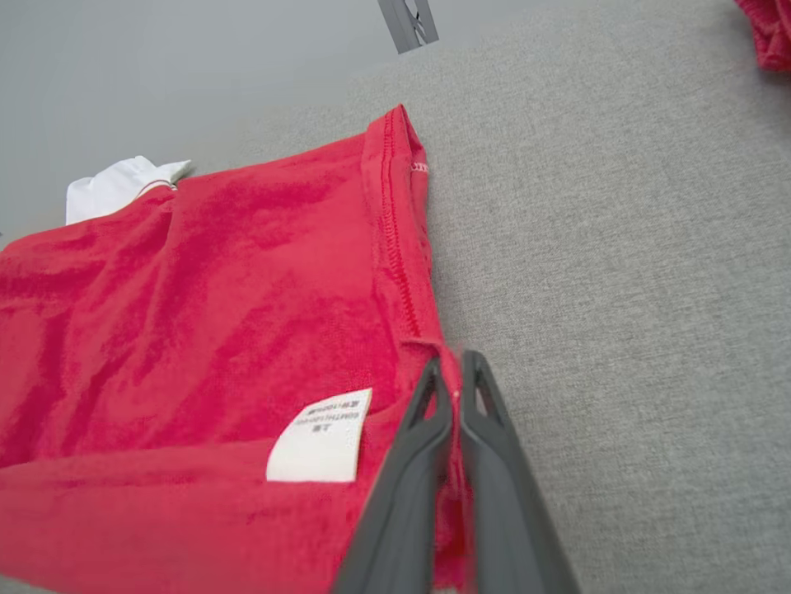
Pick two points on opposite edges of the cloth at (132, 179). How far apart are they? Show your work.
True size ≈ 9.5 cm
Endpoints: (66, 209), (169, 163)
Size in the image = sqrt((169 - 66)^2 + (209 - 163)^2) = 113 px
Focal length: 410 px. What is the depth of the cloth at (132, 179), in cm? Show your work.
Depth = focal length * true size / size in the image = 410 * 9.5 / 113 = 34.5 cm
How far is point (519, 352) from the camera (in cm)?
16.1
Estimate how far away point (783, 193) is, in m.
0.16
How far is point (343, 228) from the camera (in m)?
0.21
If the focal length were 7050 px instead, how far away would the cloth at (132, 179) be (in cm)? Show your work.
Depth = focal length * true size / size in the image = 7050 * 9.5 / 113 = 592.7 cm
